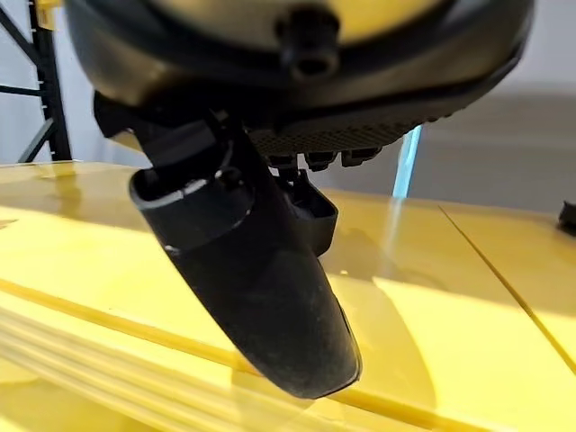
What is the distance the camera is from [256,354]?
64 mm

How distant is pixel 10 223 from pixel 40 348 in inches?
6.31

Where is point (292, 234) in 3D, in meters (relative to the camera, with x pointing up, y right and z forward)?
(-0.002, 0.001, 0.056)

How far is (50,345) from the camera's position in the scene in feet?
0.410

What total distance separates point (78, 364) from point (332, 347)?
0.121m

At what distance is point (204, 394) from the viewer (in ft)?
0.335

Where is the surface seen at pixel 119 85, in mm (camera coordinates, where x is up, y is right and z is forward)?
(25, -31, 49)

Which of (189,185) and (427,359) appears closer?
(189,185)

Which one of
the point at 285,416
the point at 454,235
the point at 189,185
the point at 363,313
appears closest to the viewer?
the point at 189,185

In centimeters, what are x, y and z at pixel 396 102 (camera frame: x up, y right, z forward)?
(2.5, 2.2, 5.5)

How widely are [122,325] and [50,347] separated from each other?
3.9cm

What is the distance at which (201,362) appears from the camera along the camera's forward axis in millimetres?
109

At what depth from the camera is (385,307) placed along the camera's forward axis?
0.139 m

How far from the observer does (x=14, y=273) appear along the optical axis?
153 millimetres

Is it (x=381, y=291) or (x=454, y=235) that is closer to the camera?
(x=381, y=291)

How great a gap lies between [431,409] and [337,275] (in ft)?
0.265

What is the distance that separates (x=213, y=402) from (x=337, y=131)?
104 mm

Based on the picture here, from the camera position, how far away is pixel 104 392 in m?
0.118

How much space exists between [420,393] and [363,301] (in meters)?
0.051

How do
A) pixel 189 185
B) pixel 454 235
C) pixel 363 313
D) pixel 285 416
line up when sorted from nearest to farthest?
pixel 189 185 < pixel 285 416 < pixel 363 313 < pixel 454 235

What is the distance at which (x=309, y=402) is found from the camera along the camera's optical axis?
0.093m

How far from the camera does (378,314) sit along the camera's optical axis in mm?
133

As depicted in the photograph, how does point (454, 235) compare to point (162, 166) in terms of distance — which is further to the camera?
point (454, 235)
